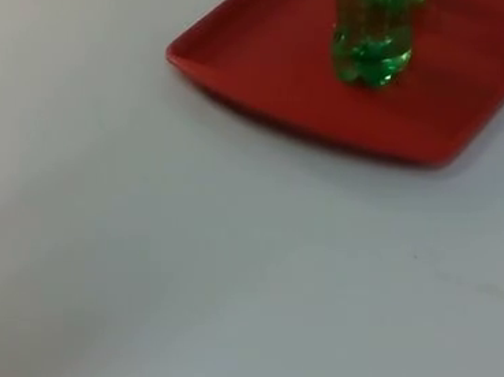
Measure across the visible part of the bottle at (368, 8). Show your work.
True size ≈ 5.5 cm
Endpoints: (336, 8), (411, 9)
Size in the image = √((411 − 336)² + (9 − 8)²) = 75 px
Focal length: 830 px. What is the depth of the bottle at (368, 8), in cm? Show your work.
Distance from the camera = focal length × true size / size in the image = 830 × 5.5 / 75 = 60.9 cm
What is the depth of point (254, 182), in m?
0.595
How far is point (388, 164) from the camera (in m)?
0.594
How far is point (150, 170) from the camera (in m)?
0.613
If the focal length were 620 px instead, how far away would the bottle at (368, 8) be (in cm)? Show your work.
Distance from the camera = focal length × true size / size in the image = 620 × 5.5 / 75 = 45.5 cm
